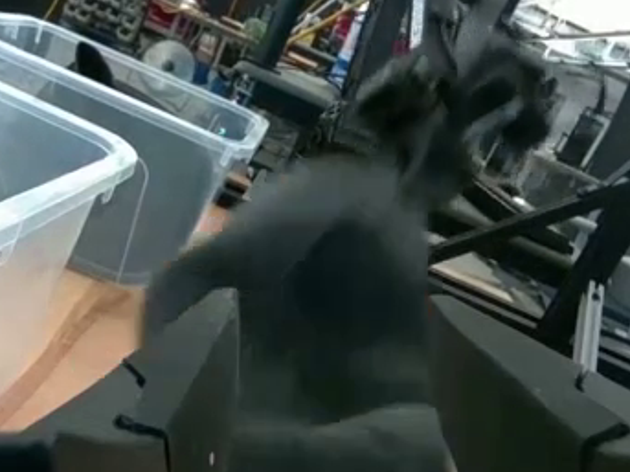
Next: depth of point <70, 370> minus depth of point <79, 449>. I need it in inches. Number only. Answer: 12.8
Depth comparison between point <15, 252> and point <232, 129>: which is farther? Answer: point <232, 129>
At what distance from the camera does point <491, 430> appear in inches? Number only. Answer: 3.3
Let me know the depth of point <37, 109>. I need it in inches. Number only. Answer: 13.3
